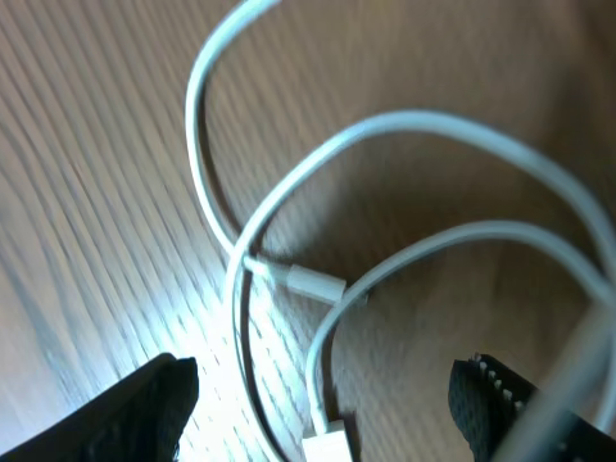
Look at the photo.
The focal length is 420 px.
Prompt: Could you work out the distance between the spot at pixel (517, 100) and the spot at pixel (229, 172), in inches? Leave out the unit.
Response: 3.5

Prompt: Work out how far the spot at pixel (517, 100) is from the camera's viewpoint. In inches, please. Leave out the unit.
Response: 4.5

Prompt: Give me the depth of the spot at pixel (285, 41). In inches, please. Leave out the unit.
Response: 5.0

